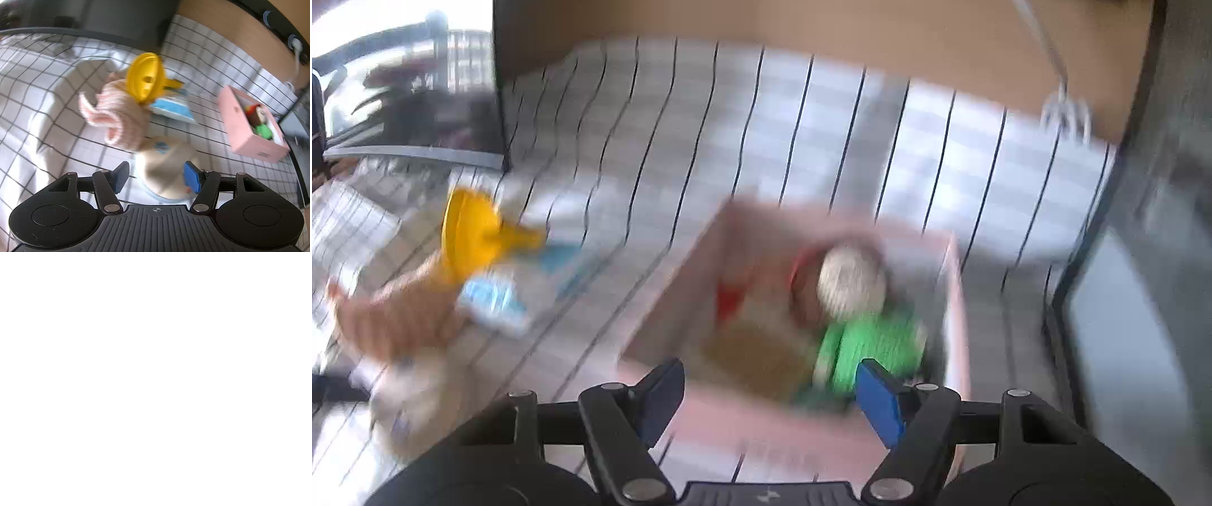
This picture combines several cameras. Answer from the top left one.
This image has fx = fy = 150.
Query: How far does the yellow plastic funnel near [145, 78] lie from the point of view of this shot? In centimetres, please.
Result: About 28.2 centimetres.
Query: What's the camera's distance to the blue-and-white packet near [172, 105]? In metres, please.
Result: About 0.273 metres.
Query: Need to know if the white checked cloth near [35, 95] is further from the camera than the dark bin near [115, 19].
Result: Nope.
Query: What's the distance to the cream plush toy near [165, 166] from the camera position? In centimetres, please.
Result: About 18.3 centimetres.
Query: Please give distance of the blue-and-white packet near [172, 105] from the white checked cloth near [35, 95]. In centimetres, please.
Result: About 24.6 centimetres.
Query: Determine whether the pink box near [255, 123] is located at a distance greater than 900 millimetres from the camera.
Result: Nope.
